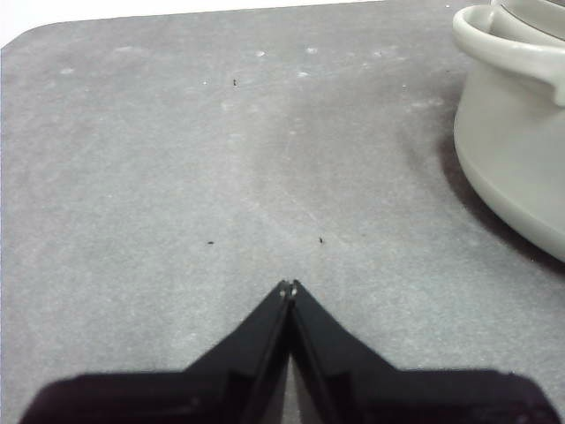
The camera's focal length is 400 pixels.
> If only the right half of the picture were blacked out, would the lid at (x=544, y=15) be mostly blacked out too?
Yes
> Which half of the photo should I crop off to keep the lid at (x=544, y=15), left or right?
Left
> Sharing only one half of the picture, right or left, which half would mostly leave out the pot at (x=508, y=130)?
Left
